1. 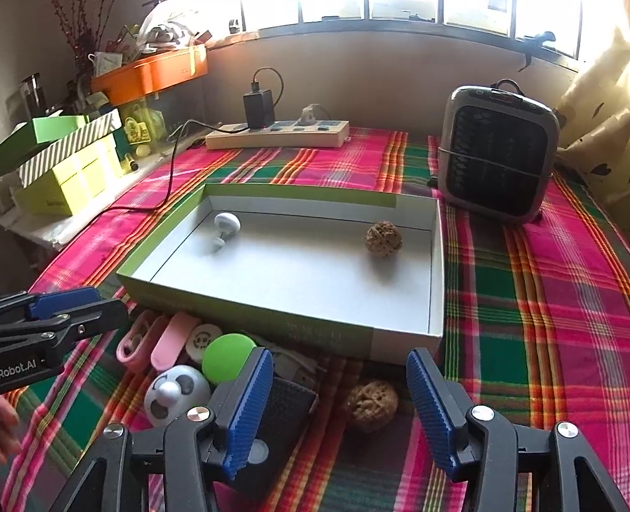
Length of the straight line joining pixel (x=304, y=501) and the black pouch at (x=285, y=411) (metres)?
Straight line: 0.050 m.
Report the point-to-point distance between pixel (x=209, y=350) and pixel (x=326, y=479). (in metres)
roughly 0.095 m
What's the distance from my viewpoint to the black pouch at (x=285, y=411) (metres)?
Maybe 0.136 m.
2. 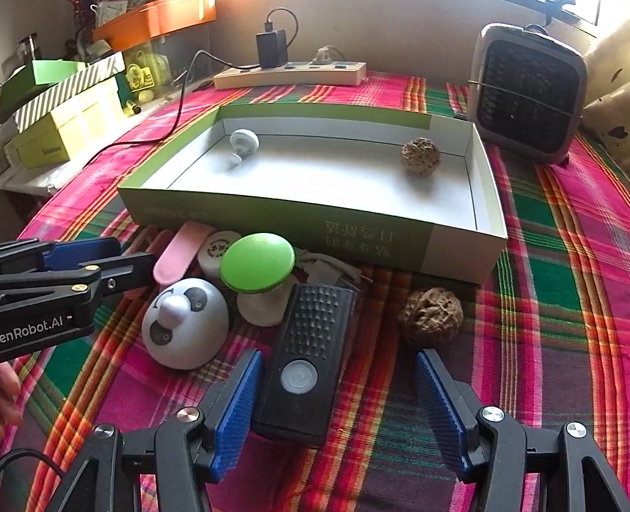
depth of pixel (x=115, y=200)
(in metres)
About 0.239 m from the camera.
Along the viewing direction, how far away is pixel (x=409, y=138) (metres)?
Around 0.240 m.
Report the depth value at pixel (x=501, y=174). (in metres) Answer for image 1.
0.243 m.
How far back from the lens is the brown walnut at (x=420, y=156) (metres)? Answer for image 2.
The camera is 0.197 m from the brown walnut at (x=420, y=156).
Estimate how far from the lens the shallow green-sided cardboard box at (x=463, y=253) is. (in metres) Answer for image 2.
That's 0.132 m.
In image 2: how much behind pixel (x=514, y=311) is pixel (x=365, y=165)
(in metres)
Estimated 0.094 m.
